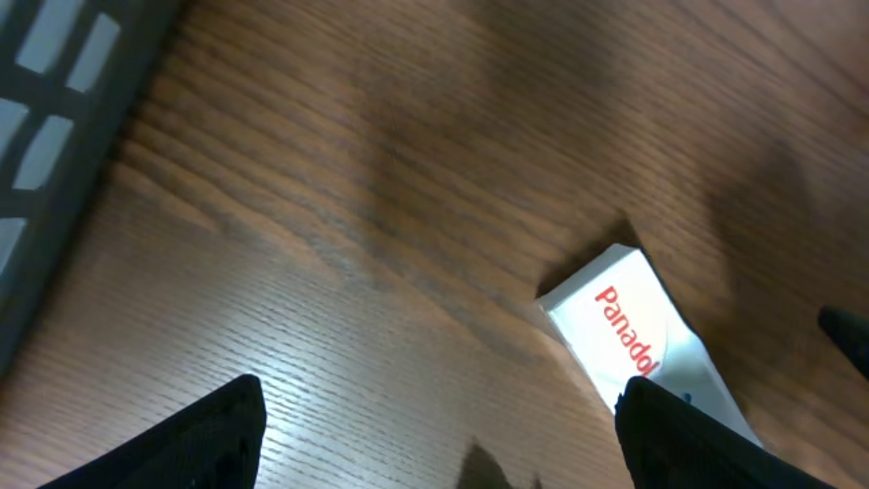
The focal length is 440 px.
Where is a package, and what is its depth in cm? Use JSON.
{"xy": [629, 337], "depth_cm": 19.9}
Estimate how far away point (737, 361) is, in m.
0.23
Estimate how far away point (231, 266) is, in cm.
20.0
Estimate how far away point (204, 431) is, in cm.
7.6
